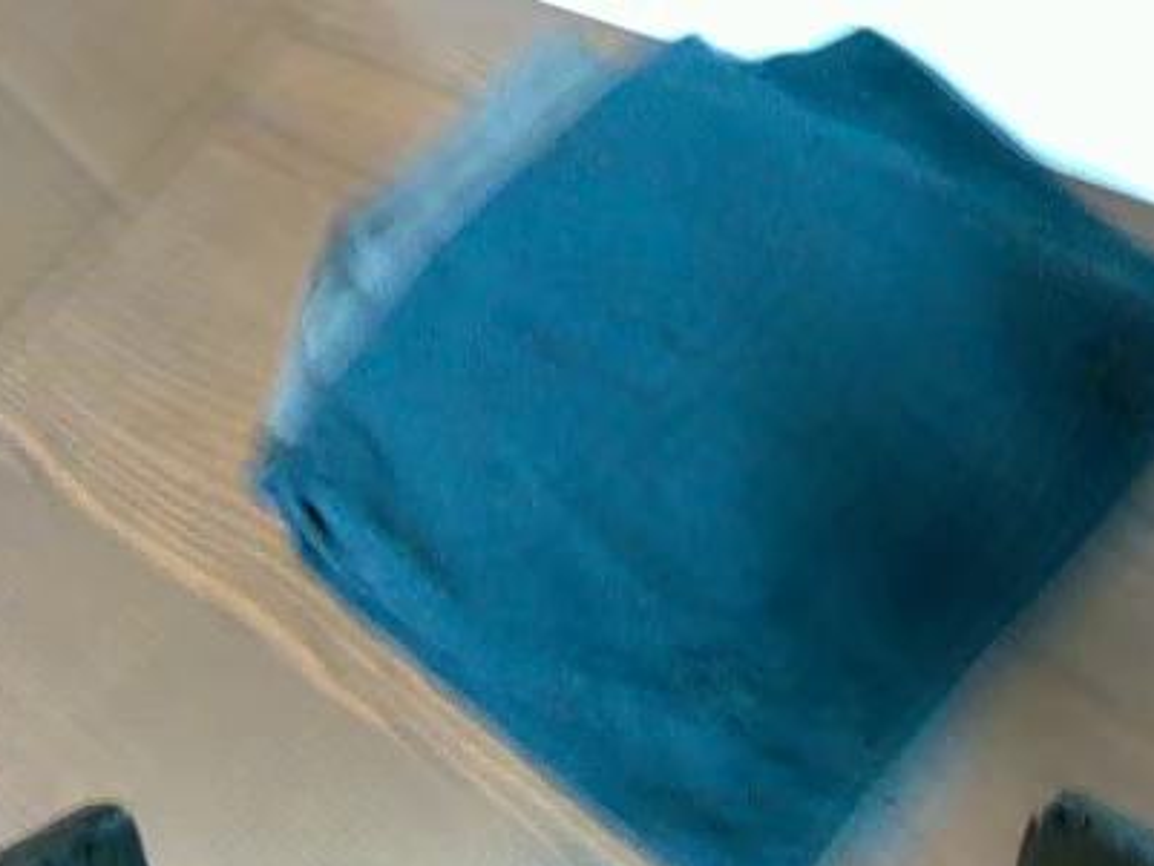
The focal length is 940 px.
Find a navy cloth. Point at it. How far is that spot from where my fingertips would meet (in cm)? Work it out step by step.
Where the fingertips would meet: at (574, 851), depth ≈ 9.5 cm
Navy cloth: at (766, 389), depth ≈ 34.0 cm
Ahead = object depth - fingertip depth = 34.0 - 9.5 = 24.5 cm
Right of the fingertips ≈ 6.7 cm
Down from the fingertips ≈ -8.1 cm
Total distance = √(ahead² + right² + down²) = √(24.5² + 6.7² + (-8.1)²) = 26.7 cm
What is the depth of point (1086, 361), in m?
0.324
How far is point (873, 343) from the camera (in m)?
0.336
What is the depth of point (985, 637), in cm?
31.7
